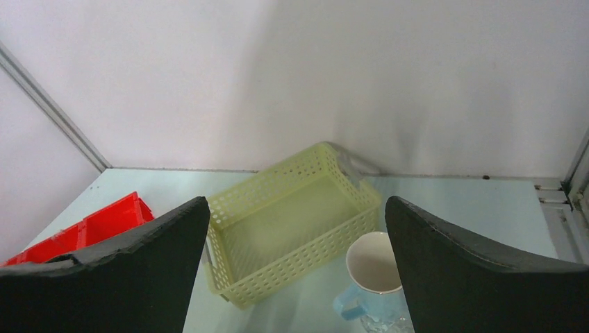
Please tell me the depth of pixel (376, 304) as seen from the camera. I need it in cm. 34.9 cm
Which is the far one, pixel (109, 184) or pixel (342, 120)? pixel (109, 184)
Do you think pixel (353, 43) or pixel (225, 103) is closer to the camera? pixel (353, 43)
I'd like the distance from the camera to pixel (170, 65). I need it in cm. 61.1 cm
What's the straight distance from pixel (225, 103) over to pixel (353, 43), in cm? 29.9 cm
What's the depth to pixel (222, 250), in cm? 57.2 cm
